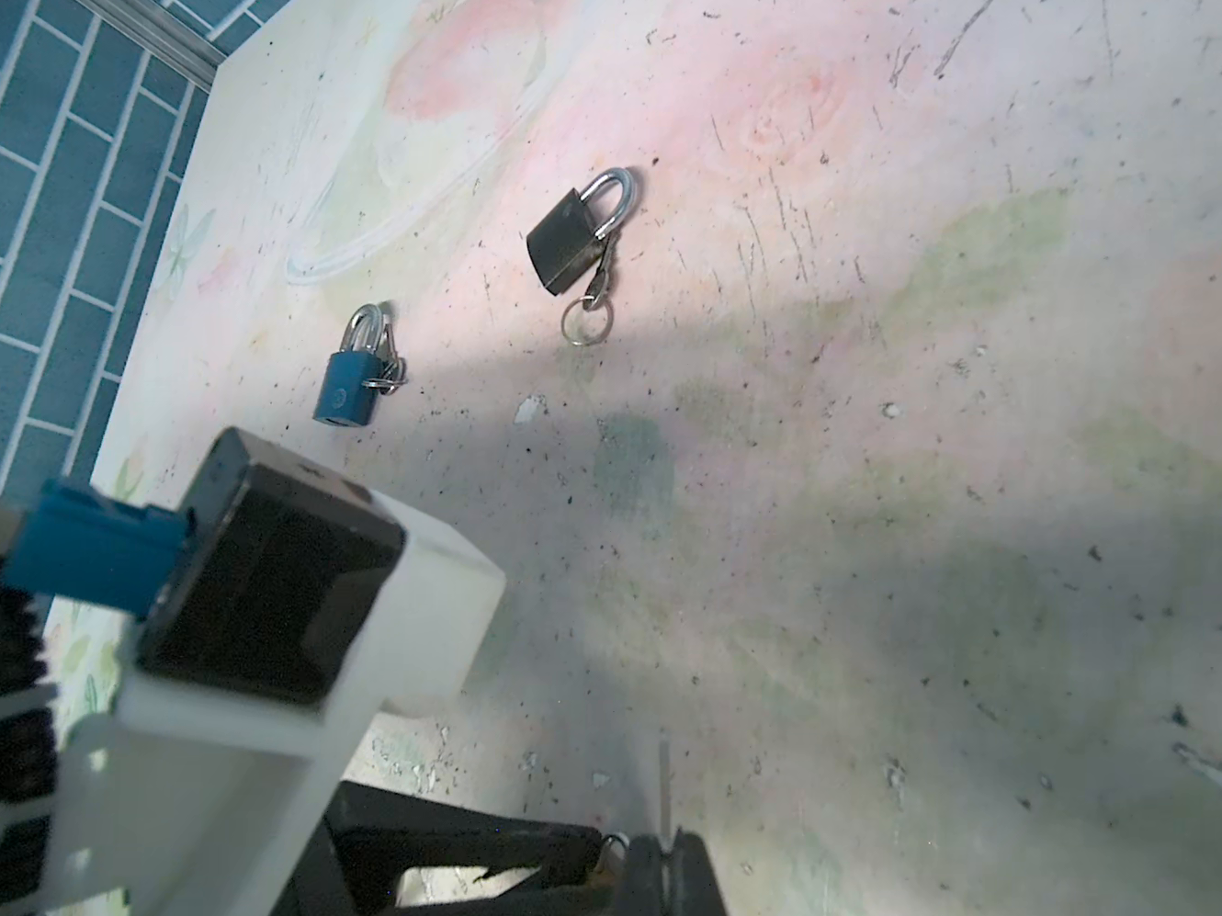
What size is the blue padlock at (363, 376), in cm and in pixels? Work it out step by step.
Real size ≈ 5.6 cm
Edges: (336, 425), (390, 328)
Apparent size = sqrt((390 - 336)^2 + (425 - 328)^2) = 111 px
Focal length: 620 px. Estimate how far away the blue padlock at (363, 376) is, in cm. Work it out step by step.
Distance from the camera = focal length * real size / apparent size = 620 * 5.6 / 111 = 31.3 cm
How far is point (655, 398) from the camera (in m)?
0.22
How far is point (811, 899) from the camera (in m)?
0.15
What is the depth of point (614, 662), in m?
0.20
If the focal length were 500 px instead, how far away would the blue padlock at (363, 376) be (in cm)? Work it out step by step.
Distance from the camera = focal length * real size / apparent size = 500 * 5.6 / 111 = 25.2 cm
